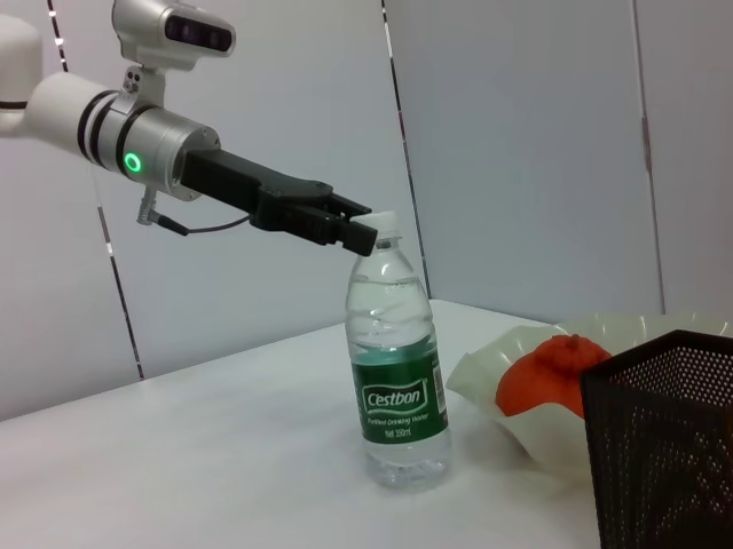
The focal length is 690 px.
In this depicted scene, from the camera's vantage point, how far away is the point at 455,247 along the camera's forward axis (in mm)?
897

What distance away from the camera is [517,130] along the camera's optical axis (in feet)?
2.424

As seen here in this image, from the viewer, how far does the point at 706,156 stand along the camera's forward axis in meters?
0.552

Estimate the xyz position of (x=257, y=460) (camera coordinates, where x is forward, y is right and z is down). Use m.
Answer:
(0.547, -0.092, 0.145)

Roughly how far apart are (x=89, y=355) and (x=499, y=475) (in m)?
0.546

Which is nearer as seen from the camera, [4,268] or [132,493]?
[132,493]

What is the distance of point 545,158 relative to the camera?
710mm

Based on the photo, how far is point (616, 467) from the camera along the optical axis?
31.3 centimetres

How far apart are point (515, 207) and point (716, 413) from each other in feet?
1.718

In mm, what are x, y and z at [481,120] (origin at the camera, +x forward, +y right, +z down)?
(787, 121, -177)

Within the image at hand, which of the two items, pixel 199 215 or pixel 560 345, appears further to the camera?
pixel 199 215

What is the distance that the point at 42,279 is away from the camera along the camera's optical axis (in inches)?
30.79

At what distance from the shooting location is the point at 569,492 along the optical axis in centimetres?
42.5

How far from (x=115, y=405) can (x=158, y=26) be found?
17.55 inches

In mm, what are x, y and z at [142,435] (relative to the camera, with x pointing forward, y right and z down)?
(644, -214, 147)

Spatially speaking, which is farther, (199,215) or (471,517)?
(199,215)

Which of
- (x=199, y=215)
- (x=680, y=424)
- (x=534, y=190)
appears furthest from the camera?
(x=199, y=215)

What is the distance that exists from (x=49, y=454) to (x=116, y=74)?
0.414m

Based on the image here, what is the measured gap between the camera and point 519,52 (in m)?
0.707

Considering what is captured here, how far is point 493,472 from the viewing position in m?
0.463

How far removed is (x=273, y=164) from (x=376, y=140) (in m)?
0.145

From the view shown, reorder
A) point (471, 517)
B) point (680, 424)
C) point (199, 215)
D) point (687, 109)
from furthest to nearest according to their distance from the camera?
1. point (199, 215)
2. point (687, 109)
3. point (471, 517)
4. point (680, 424)
